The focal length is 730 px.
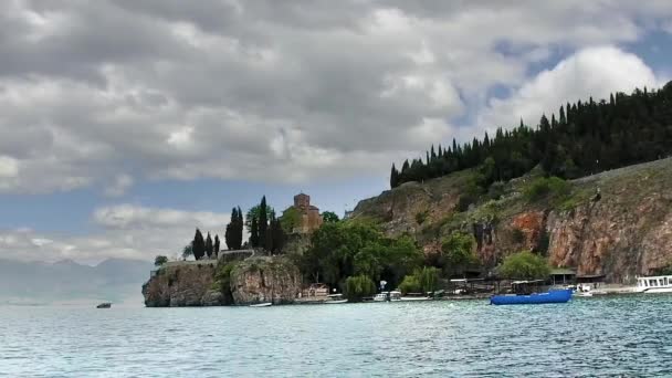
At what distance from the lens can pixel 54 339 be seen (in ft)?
231

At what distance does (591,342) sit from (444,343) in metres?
9.20

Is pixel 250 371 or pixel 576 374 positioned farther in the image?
pixel 250 371

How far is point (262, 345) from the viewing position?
5372cm

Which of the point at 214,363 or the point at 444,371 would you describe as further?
the point at 214,363

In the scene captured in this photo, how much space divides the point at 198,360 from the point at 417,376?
54.6 feet

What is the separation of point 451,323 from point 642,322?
55.7ft

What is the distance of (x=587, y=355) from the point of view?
38281mm

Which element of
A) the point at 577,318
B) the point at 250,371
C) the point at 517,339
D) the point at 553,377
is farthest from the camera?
the point at 577,318

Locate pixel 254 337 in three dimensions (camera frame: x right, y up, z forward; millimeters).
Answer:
(-6842, -12521, 61750)

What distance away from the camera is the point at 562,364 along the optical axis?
35.5 meters

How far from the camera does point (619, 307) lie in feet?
260

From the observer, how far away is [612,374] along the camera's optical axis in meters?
31.6

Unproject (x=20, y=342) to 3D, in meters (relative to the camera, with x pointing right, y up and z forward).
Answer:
(-29.86, -14.49, 69.38)

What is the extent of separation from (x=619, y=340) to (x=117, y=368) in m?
29.8

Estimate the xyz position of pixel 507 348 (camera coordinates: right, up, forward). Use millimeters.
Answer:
(10161, -9442, 43344)

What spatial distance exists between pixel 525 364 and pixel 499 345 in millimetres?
9663

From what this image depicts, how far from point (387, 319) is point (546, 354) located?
127 feet

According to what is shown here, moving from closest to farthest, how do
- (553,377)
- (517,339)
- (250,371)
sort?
(553,377) → (250,371) → (517,339)

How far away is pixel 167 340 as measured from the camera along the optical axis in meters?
62.1

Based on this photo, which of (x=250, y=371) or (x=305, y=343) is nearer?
(x=250, y=371)

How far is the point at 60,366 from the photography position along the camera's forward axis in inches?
1763

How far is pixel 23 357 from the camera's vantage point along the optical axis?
51.9 metres
